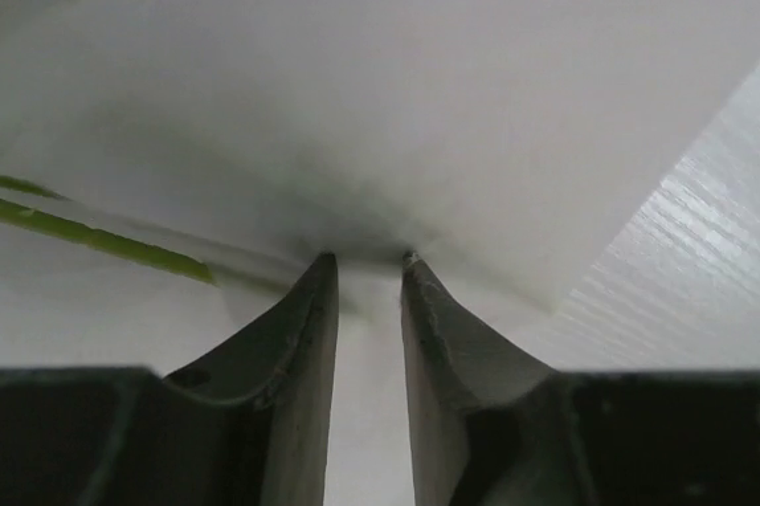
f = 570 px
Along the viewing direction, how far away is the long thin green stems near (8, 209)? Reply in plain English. The long thin green stems near (8, 209) sits about 126 mm away.
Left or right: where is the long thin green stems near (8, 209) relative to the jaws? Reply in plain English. I'd say left.
